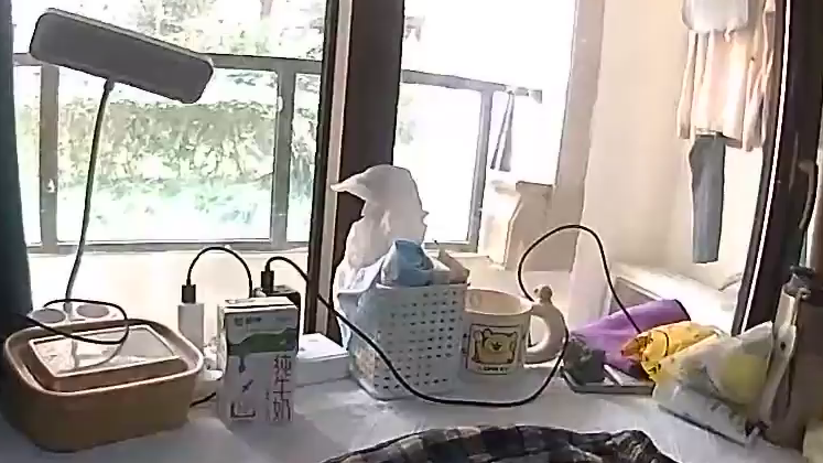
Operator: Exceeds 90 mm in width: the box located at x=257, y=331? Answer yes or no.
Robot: No.
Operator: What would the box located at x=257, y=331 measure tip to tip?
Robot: 112 mm.
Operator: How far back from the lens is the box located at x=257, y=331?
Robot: 573 mm.
